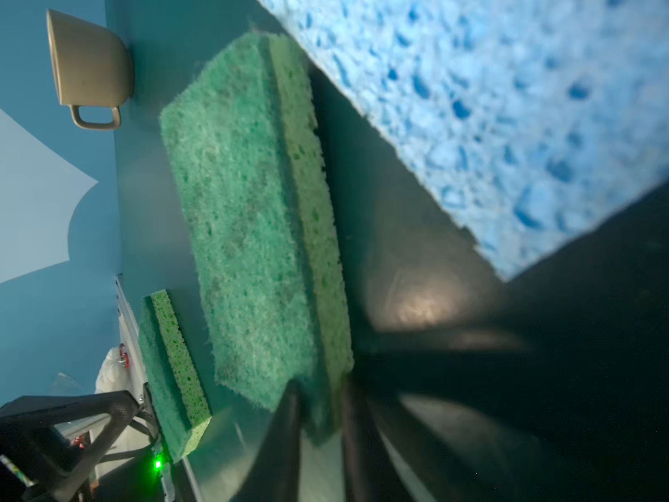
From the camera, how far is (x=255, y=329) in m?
0.10

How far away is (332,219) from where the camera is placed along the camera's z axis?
0.279ft

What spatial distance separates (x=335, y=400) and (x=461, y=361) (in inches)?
1.43

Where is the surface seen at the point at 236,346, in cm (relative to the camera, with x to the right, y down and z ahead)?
(-4.1, 3.6, 11.4)

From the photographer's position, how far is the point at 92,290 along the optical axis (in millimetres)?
460

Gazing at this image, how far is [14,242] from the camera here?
362mm

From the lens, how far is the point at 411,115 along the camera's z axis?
63 mm

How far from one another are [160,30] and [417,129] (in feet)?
0.70

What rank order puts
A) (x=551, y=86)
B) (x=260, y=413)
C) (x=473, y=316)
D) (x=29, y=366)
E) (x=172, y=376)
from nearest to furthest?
1. (x=551, y=86)
2. (x=473, y=316)
3. (x=260, y=413)
4. (x=172, y=376)
5. (x=29, y=366)

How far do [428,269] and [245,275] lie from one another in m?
0.06

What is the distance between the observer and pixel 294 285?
0.264 ft

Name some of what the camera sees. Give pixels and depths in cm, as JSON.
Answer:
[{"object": "dark green sponge", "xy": [247, 218], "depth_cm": 9.0}]

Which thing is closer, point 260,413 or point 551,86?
point 551,86

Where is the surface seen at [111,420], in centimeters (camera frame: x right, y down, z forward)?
(-13.3, 9.4, 16.2)

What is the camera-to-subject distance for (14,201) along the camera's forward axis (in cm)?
34.3

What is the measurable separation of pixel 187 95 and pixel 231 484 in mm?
231

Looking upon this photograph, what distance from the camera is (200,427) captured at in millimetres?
209

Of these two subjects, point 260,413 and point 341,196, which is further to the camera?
point 260,413
